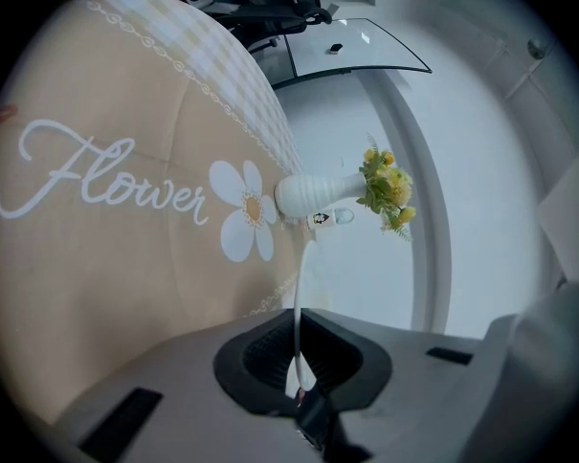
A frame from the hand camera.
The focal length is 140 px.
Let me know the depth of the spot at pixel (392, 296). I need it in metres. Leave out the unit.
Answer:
0.666
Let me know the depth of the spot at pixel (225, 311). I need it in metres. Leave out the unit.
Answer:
0.140
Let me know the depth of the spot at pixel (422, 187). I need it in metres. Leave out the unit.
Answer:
0.655
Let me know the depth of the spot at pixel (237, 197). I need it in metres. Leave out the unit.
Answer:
0.204
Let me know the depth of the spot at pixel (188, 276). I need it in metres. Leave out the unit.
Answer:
0.111
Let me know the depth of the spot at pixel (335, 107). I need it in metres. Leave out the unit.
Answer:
0.867
